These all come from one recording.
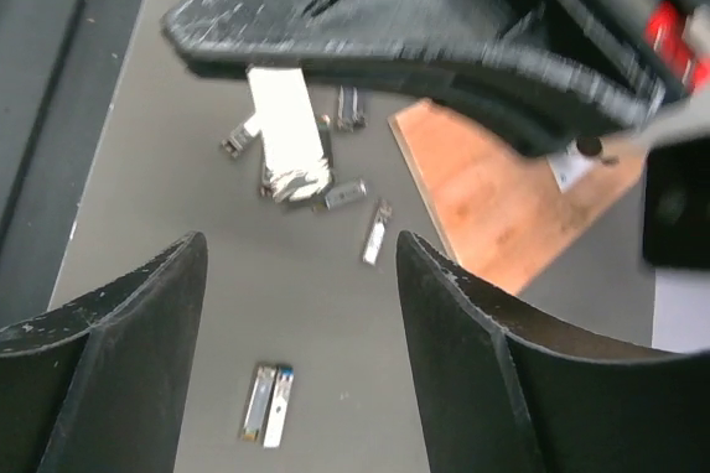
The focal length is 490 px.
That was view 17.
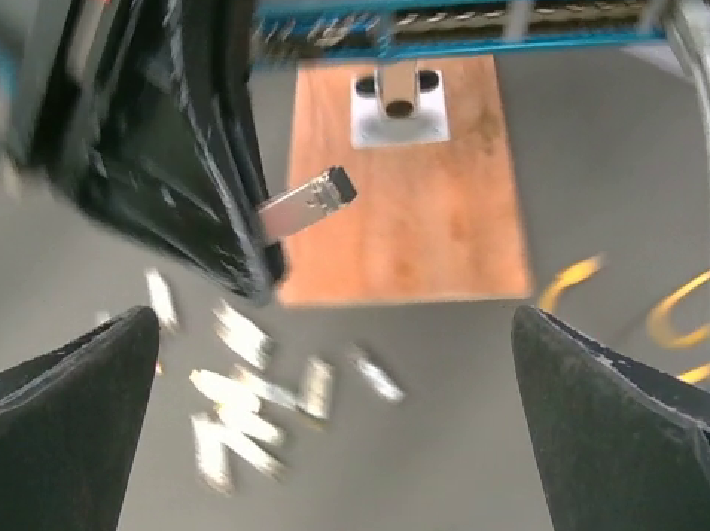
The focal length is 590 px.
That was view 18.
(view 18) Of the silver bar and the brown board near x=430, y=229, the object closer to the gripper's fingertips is the silver bar.
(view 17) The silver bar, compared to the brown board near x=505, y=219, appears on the left side in the image.
